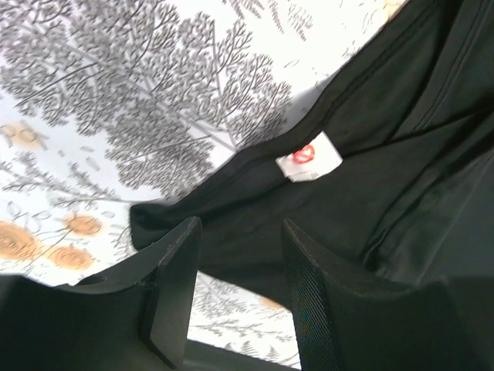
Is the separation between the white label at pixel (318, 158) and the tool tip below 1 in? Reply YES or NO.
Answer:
NO
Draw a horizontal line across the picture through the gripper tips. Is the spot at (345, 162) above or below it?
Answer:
above
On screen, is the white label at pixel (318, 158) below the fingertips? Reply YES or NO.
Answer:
NO
